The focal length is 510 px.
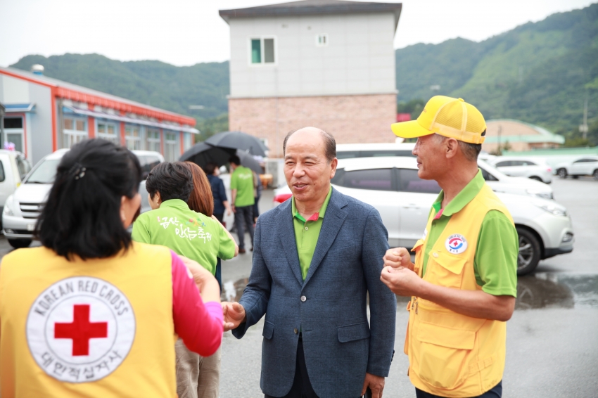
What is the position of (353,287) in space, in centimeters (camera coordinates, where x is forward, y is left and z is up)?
(239, -25, -41)

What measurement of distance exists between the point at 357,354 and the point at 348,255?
0.45 meters

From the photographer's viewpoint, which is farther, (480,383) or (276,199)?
(276,199)

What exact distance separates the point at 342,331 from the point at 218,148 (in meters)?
9.35

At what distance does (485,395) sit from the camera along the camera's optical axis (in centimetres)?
203

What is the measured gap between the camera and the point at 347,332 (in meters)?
2.35

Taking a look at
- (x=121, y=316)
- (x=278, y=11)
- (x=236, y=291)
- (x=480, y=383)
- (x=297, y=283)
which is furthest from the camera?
(x=278, y=11)

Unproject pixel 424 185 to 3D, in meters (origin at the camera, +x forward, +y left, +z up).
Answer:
(8.64, -2.12, 0.23)

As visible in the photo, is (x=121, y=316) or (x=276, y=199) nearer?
(x=121, y=316)

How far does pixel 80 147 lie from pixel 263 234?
1209 mm

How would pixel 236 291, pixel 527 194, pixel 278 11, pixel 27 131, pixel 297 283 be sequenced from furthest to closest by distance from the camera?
pixel 278 11, pixel 27 131, pixel 527 194, pixel 236 291, pixel 297 283

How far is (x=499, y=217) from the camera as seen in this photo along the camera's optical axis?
1991 mm

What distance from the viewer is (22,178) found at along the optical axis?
13891 mm

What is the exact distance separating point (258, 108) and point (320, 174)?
27.9 meters

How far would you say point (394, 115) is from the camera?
2970 cm

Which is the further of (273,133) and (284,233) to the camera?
(273,133)

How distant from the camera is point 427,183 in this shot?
8.58 m

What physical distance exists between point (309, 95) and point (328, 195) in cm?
2785

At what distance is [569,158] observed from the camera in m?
42.7

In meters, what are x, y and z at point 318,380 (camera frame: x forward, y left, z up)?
(2.32, -0.09, -0.82)

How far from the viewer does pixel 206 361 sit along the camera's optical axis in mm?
3514

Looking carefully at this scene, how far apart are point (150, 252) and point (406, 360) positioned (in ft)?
13.5

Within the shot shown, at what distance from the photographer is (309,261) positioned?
8.04 feet
